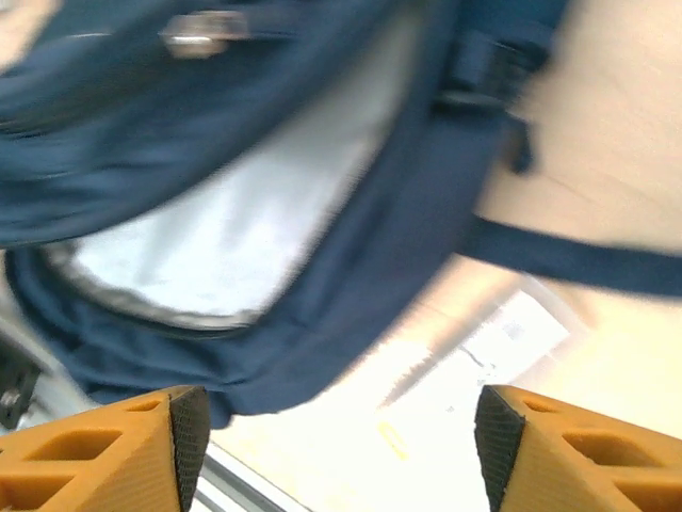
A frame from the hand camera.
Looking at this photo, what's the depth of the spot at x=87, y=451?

about 2.9 inches

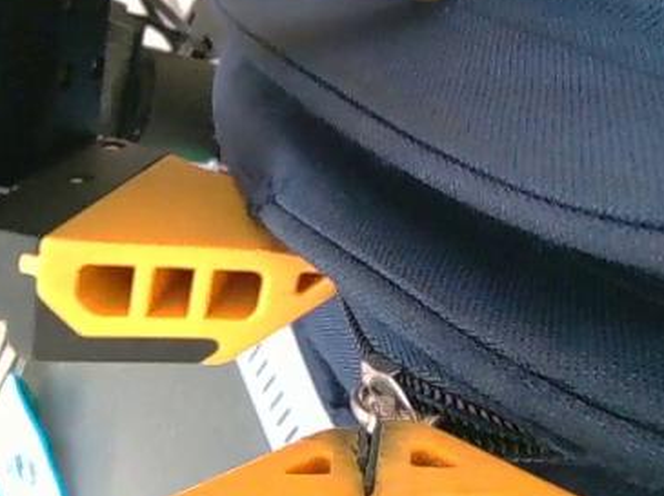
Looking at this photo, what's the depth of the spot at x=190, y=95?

about 16.0 inches

